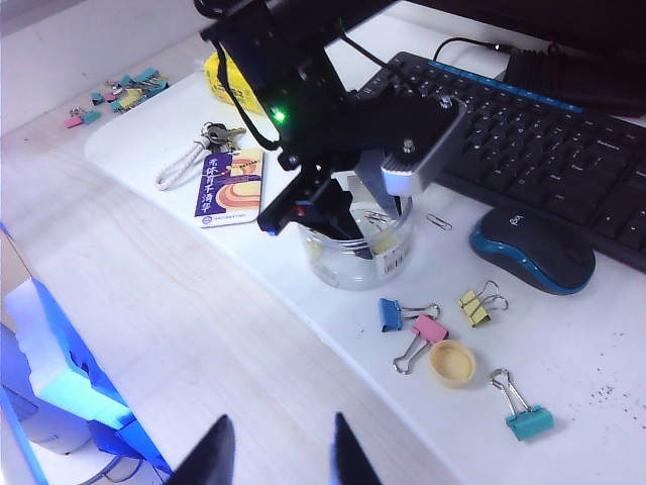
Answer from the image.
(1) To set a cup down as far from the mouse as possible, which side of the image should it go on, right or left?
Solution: left
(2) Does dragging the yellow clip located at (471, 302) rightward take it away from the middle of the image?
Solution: yes
